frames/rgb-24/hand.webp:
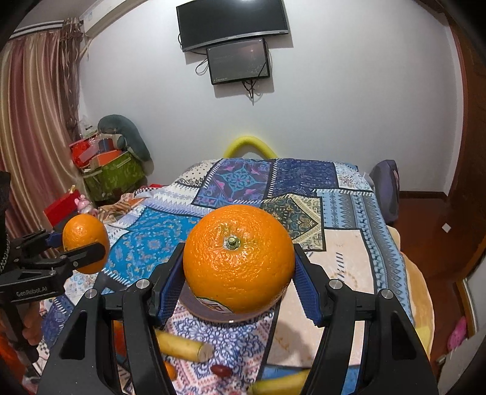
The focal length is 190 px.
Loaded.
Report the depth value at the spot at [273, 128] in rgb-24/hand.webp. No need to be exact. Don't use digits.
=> Forty-eight inches
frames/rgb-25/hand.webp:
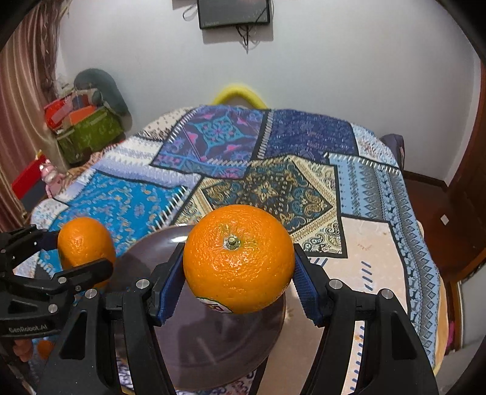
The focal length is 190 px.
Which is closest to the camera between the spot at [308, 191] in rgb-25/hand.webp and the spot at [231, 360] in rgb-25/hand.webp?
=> The spot at [231, 360] in rgb-25/hand.webp
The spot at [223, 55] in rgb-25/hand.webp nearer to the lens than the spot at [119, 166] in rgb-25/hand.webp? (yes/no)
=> No
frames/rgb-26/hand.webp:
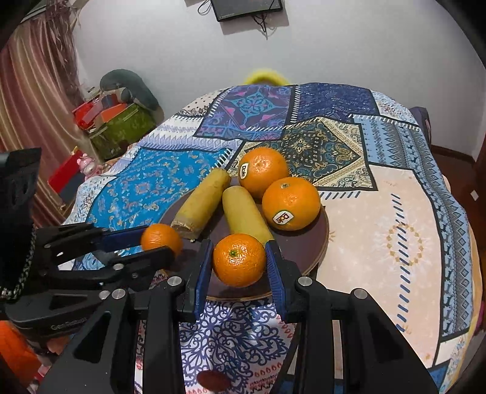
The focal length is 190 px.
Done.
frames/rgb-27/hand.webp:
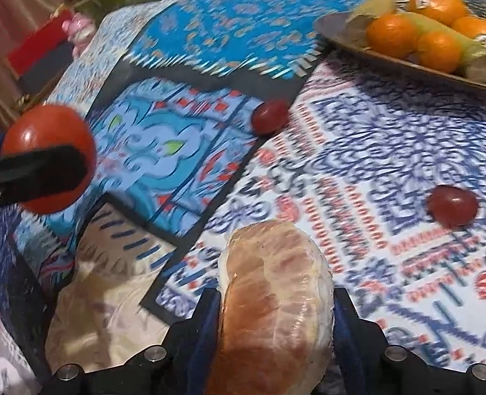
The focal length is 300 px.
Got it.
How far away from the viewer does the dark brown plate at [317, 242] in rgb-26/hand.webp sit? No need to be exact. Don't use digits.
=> Six inches
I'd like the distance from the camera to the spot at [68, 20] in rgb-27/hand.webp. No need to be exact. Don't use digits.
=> Twenty-eight inches
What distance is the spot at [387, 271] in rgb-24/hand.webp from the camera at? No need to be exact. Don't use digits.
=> Ten inches
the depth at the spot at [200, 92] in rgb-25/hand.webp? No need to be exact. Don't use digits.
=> Forty-two inches
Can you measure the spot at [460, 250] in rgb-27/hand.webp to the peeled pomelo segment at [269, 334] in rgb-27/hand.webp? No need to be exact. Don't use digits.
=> Four inches
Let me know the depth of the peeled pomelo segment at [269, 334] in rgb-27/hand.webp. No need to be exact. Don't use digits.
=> Three inches
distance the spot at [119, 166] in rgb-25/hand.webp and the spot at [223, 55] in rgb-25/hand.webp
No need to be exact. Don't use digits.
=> Thirty-eight inches
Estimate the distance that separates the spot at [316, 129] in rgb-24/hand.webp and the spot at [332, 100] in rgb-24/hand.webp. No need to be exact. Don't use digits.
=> Nine inches
